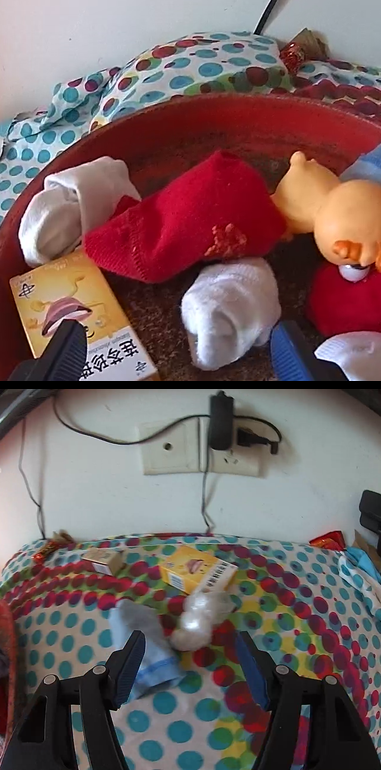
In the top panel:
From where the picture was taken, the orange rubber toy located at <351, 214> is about 16.9 centimetres away.
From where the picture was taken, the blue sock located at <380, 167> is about 20.6 centimetres away.
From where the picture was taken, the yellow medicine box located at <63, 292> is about 17.6 centimetres away.
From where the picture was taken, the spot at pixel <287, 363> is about 9.5 centimetres away.
